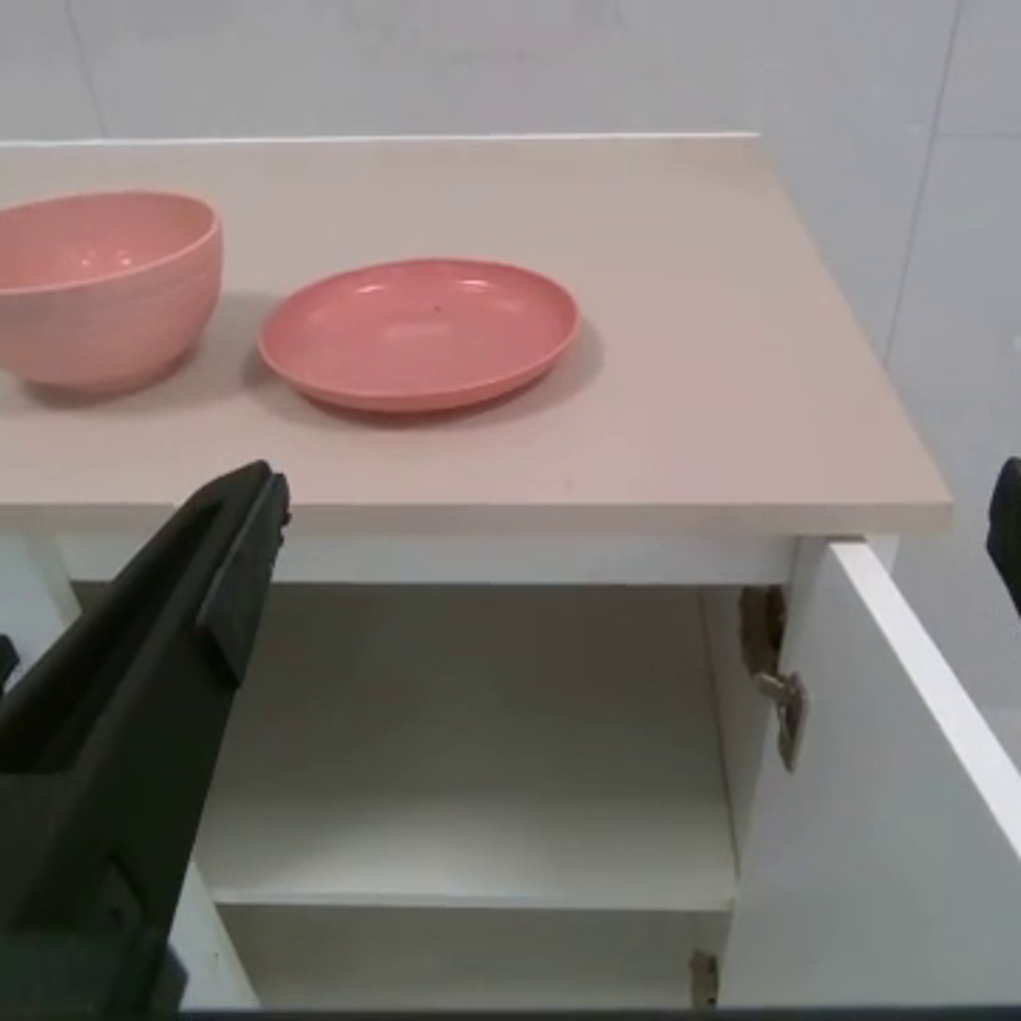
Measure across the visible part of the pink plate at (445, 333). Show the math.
Real size: about 16.5 cm
Edge pixels: (261, 348), (578, 323)
Size in pixels = sqrt((578 - 261)^2 + (348 - 323)^2) = 318 px
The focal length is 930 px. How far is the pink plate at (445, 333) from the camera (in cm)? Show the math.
Distance from the camera = focal length * real size / size in pixels = 930 * 16.5 / 318 = 48.3 cm
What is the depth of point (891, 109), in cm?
86.4
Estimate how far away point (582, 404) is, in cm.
46.5
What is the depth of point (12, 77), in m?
0.850
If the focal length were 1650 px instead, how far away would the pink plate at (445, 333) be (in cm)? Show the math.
Distance from the camera = focal length * real size / size in pixels = 1650 * 16.5 / 318 = 85.6 cm
